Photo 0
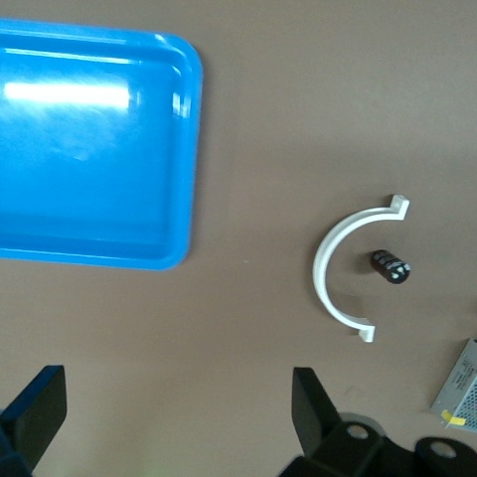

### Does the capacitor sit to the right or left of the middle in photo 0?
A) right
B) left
A)

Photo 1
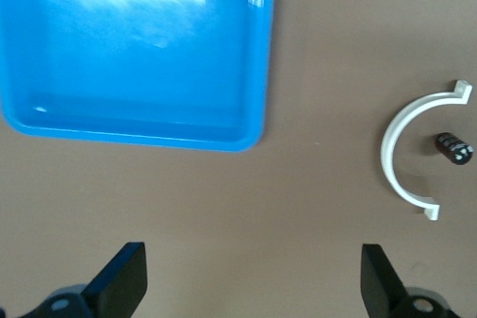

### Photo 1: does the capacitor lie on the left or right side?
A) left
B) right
B)

